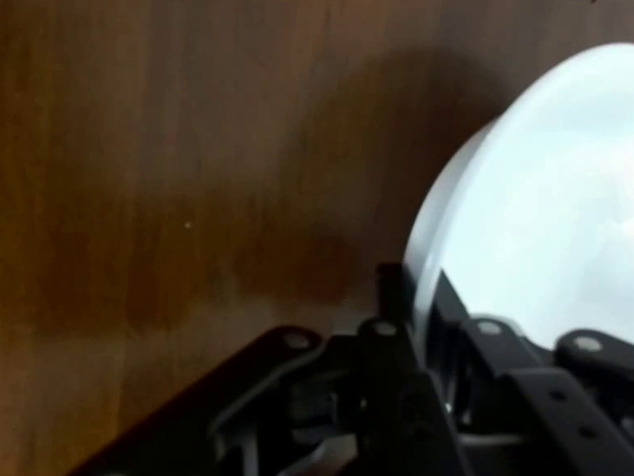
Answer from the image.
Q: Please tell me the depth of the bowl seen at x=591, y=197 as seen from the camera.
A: ~7.9 inches.
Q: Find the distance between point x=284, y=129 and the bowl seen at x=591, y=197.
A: ~4.3 inches.
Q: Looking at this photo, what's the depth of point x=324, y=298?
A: ~7.1 inches.
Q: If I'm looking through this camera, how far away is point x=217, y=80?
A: ~5.6 inches.
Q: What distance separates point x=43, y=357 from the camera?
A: ~5.4 inches.
